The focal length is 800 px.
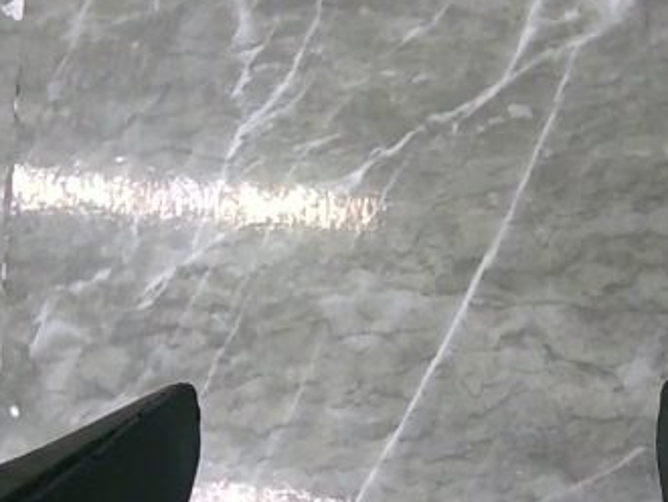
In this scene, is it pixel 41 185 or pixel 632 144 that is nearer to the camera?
pixel 632 144

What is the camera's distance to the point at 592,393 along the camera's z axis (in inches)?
11.20

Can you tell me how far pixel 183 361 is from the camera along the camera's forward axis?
1.047 feet

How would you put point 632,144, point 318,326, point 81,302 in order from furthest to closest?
point 81,302
point 318,326
point 632,144

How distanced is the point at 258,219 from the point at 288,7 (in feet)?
0.27

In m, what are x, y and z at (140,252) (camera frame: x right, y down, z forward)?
(-0.074, 0.001, 0.325)

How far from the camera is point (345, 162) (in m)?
0.31

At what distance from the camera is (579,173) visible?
289 millimetres

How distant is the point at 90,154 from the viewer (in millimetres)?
331

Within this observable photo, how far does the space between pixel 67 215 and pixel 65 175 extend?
0.052ft

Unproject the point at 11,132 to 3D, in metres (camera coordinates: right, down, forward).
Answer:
(-0.126, -0.046, 0.338)

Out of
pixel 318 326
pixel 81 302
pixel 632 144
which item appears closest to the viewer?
pixel 632 144

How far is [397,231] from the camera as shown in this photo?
303mm

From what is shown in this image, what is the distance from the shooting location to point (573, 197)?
0.950 ft

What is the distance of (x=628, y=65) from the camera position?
287mm

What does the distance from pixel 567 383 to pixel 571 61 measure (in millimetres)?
120

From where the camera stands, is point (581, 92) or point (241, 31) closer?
point (581, 92)

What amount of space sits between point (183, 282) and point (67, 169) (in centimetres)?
6.4

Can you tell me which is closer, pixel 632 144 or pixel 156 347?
pixel 632 144

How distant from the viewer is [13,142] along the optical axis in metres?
0.34

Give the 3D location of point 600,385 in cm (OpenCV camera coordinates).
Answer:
(9.9, 5.0, 28.4)

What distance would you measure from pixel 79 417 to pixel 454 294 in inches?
6.14

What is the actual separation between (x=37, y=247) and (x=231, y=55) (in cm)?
10.8
